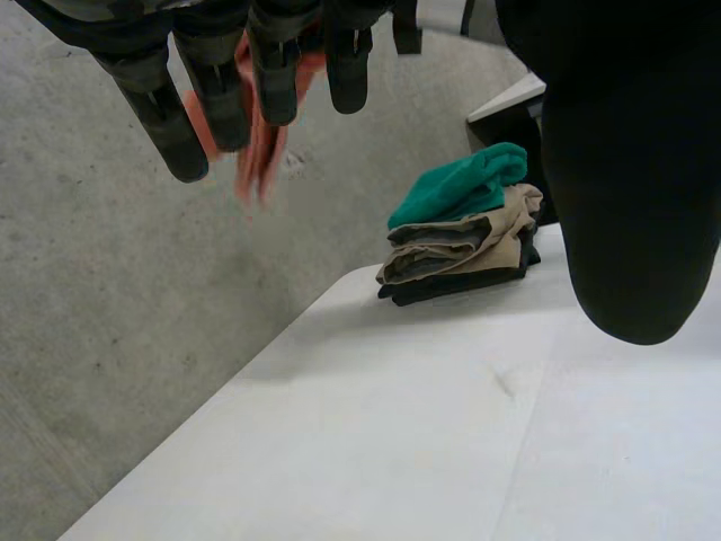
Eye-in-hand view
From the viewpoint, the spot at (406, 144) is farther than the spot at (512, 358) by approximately 34.9 inches.
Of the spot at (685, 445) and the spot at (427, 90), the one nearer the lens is the spot at (685, 445).
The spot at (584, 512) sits 11.6 inches from the camera.
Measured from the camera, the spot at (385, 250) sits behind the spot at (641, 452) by 34.7 inches.
